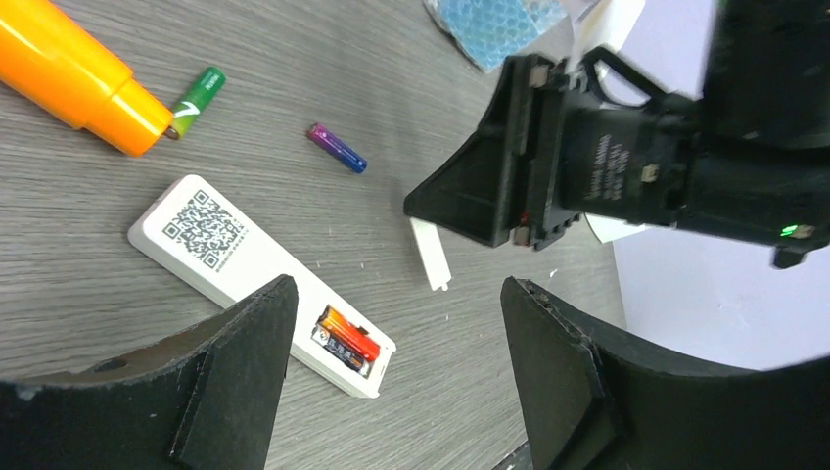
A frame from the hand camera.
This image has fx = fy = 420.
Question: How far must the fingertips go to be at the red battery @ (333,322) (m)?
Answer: ~0.090m

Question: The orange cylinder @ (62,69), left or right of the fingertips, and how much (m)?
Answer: left: 0.119m

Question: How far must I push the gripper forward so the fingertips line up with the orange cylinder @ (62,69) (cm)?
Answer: ~5.6cm

